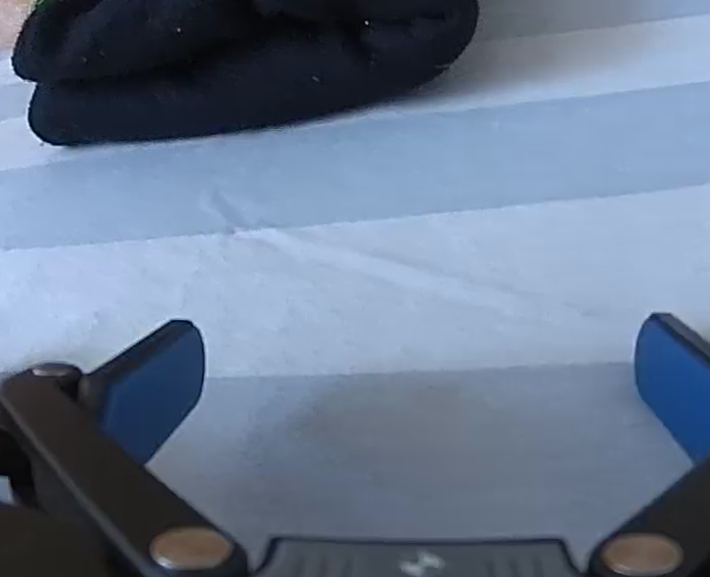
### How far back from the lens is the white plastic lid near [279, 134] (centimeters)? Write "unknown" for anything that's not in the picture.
unknown

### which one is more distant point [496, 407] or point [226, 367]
point [226, 367]

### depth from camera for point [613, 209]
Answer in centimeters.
19.4 cm

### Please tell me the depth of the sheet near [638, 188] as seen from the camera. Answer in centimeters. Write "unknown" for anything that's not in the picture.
19.7 cm

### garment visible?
yes

